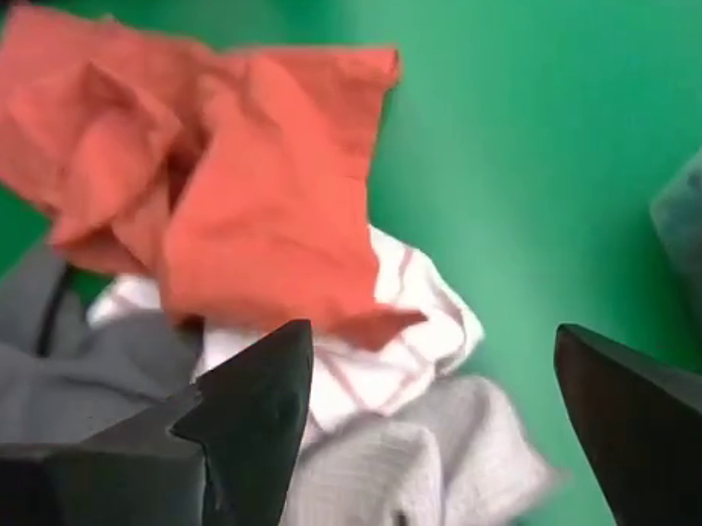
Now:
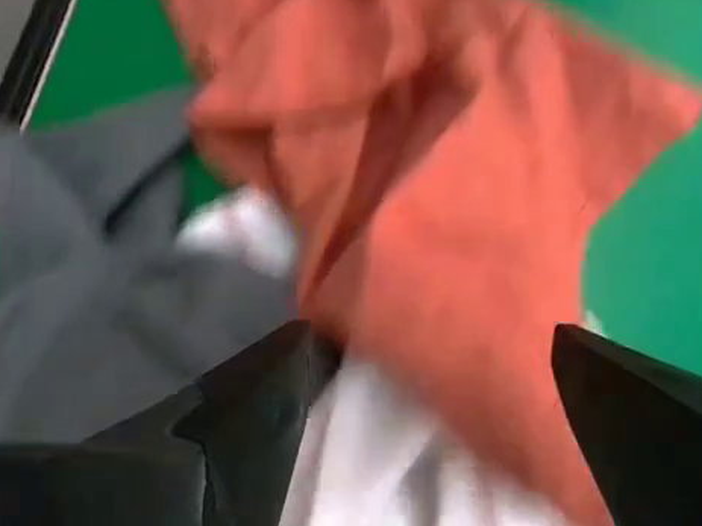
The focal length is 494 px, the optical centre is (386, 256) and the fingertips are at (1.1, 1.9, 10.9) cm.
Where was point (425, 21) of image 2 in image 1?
[177, 106]
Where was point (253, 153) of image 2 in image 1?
[109, 249]
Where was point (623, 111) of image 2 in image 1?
[343, 84]
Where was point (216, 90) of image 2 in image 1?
[63, 221]
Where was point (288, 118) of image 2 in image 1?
[117, 214]
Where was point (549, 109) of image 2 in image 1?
[288, 109]
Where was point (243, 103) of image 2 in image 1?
[84, 220]
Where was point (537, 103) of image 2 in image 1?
[275, 110]
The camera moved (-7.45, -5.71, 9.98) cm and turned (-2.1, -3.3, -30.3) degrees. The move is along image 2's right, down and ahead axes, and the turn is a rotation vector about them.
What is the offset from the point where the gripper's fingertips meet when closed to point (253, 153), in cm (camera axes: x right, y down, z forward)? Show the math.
Same point in image 1: (109, 249)
Lens distortion: small
Corrected for the turn = (109, 249) rotated by (2.1, 3.3, 30.3) degrees = (187, 104)
Parallax in x = 187 − 253 = -66 px
Pixels from centre = 187 − 386 = -199 px
Depth = (focal length × move right − pixels from centre × move ahead) ÷ parallax = (494 × (-7.45) − (-199) × 9.98) ÷ (-66) = (-3680.3 − (-1986.02)) ÷ (-66) = -1694.28 ÷ (-66) = 25.7 cm
Right of the camera = (x − centre x) × depth ÷ focal length = (253 − 386) × 25.7 ÷ 494 = -6.9 cm
Down from the camera = (y − centre y) × depth ÷ focal length = (153 − 256) × 25.7 ÷ 494 = -5.4 cm
Offset = (right, down, depth) − fingertips = (-6.9, -5.4, 25.7) − (1.1, 1.9, 10.9) = (-8.0, -7.3, 14.8) cm
Between the fingers? no
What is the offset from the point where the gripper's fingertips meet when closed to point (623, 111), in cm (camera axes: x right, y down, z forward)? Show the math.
Same point in image 1: (343, 84)
Lens distortion: small
Corrected for the turn = (343, 84) rotated by (2.1, 3.3, 30.3) degrees = (469, 73)
Parallax in x = 469 − 623 = -154 px
Pixels from centre = 469 − 386 = 83 px
Depth = (focal length × move right − pixels from centre × move ahead) ÷ parallax = (494 × (-7.45) − 83 × 9.98) ÷ (-154) = (-3680.3 − 828.34) ÷ (-154) = -4508.64 ÷ (-154) = 29.3 cm
Right of the camera ≈ 14.2 cm
Down from the camera ≈ -8.7 cm
Offset = (right, down, depth) − fingertips = (14.2, -8.7, 29.3) − (1.1, 1.9, 10.9) = (13.1, -10.6, 18.4) cm
Between the fingers? no
